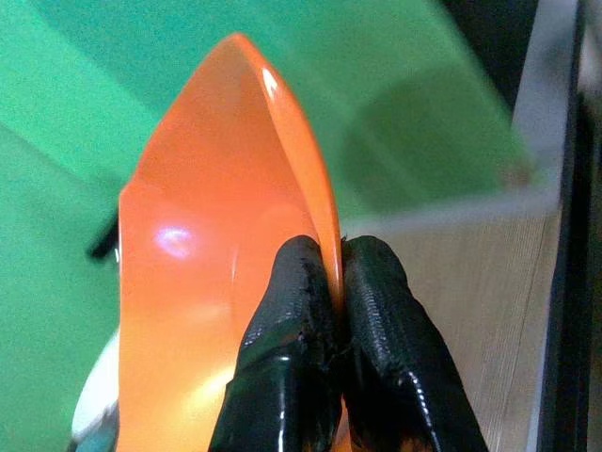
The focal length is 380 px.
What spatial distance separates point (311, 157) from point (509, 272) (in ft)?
0.750

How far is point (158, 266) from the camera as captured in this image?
230 millimetres

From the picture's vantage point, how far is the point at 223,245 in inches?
8.27

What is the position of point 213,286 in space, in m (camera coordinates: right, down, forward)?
(-0.049, 0.037, 0.215)

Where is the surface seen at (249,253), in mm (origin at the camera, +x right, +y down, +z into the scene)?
(-26, 16, 192)

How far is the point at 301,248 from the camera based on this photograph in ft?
0.271

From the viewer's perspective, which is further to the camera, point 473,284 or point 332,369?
point 473,284

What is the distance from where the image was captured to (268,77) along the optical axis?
96 millimetres

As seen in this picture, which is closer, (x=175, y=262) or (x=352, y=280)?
(x=352, y=280)

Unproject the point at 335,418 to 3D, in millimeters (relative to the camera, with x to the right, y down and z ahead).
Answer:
(6, 33, 63)

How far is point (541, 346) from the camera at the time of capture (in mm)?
225

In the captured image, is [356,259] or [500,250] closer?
[356,259]

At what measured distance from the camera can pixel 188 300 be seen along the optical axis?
0.732ft

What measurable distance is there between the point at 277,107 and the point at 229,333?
5.82 inches

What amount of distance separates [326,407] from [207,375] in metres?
0.169

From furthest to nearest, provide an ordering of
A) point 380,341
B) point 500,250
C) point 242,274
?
point 500,250 → point 242,274 → point 380,341

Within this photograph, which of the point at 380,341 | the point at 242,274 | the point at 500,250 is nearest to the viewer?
the point at 380,341

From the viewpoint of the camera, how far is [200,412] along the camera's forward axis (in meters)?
0.206

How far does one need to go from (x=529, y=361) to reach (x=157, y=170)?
0.242 m

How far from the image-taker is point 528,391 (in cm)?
21.7

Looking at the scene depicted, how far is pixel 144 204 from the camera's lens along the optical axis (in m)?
0.220

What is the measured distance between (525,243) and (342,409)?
0.242m

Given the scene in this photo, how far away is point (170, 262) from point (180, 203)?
1.52 inches
